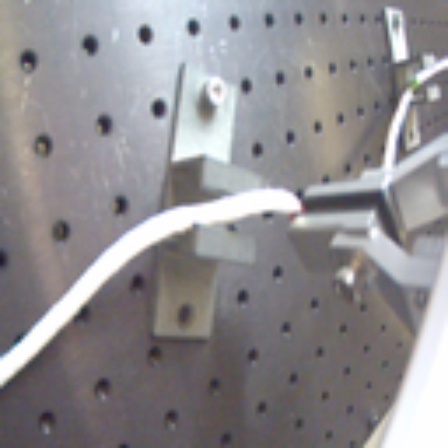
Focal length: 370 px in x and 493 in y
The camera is 0.14 m above the table.
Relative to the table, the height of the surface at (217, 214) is 0.04 m.
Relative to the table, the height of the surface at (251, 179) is 0.03 m.
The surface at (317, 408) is 0.00 m above the table.
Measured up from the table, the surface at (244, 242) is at 0.03 m.
